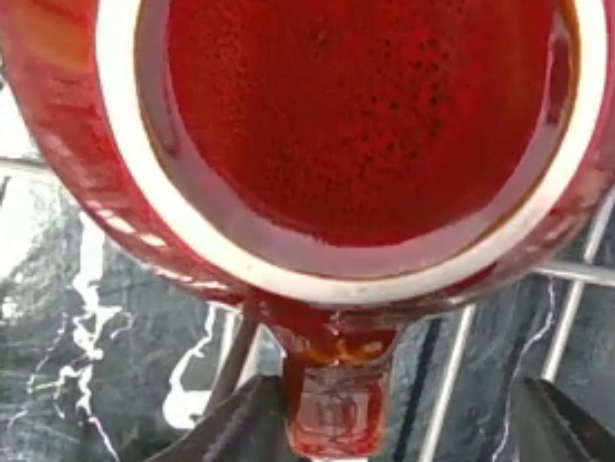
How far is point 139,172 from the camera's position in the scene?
10.3cm

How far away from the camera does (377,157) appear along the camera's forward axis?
10.8 cm

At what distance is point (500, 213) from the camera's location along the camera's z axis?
105mm

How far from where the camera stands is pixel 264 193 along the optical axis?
10.8 centimetres

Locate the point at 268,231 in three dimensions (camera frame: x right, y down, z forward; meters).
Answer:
(-0.005, 0.000, 0.108)

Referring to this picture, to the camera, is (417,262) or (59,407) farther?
(59,407)

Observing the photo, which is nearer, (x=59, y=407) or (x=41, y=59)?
(x=41, y=59)

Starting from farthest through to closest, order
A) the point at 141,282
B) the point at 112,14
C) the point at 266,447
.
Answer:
the point at 141,282 → the point at 266,447 → the point at 112,14

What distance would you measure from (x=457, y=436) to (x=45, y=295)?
130mm

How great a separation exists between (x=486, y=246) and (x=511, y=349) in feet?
0.516

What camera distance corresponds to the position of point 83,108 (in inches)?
4.05

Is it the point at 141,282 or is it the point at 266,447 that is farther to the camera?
the point at 141,282

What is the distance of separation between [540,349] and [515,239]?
0.158m

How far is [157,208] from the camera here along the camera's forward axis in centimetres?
10.5

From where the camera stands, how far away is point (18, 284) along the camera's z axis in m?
0.257

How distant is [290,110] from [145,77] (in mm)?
17

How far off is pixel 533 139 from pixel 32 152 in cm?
17.0

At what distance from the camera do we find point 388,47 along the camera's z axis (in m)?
0.103

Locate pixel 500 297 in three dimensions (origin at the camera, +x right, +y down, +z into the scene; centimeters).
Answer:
(5.6, 1.9, 25.0)

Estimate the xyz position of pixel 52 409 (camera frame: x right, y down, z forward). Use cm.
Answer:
(-7.7, 5.5, 27.3)

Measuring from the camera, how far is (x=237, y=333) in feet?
0.834

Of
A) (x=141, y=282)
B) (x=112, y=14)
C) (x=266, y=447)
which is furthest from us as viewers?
(x=141, y=282)
